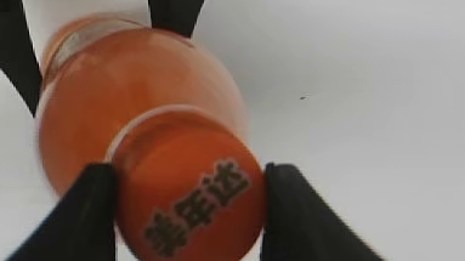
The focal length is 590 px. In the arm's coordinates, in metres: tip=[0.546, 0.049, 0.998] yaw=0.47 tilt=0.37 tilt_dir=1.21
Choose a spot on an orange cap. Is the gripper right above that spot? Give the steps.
Orange cap: pixel (192, 200)
Going straight down, the gripper lands at: (191, 211)
Error right in the picture ≈ -0.002 m
Error up in the picture ≈ 0.005 m
Picture right, in the arm's axes = (cos(yaw), sin(yaw)) = (cos(0.47), sin(0.47)) = (0.892, 0.453)
Picture up, in the arm's axes = (-sin(yaw), cos(yaw)) = (-0.453, 0.892)
Move = error right × picture right + error up × picture up = -0.002 × (0.892, 0.453) + 0.005 × (-0.453, 0.892) = (-0.004, 0.004) m
Target = tip + move = (0.546, 0.049) + (-0.004, 0.004) = (0.542, 0.053) m
Distance to move = √((-0.004)² + 0.004²) = 0.006 m
Lined up (within 0.02 m)? 0.006 < 0.02, so yes
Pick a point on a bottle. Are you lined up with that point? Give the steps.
Bottle: pixel (136, 97)
Going straight down, the gripper lands at: (191, 211)
Error right in the picture ≈ -0.005 m
Error up in the picture ≈ 0.018 m
Picture right, in the arm's axes = (cos(yaw), sin(yaw)) = (cos(0.47), sin(0.47)) = (0.892, 0.453)
Picture up, in the arm's axes = (-sin(yaw), cos(yaw)) = (-0.453, 0.892)
Move = error right × picture right + error up × picture up = -0.005 × (0.892, 0.453) + 0.018 × (-0.453, 0.892) = (-0.013, 0.014) m
Target = tip + move = (0.546, 0.049) + (-0.013, 0.014) = (0.533, 0.063) m
Distance to move = √((-0.013)² + 0.014²) = 0.019 m
Lined up (within 0.02 m)? 0.019 < 0.02, so yes
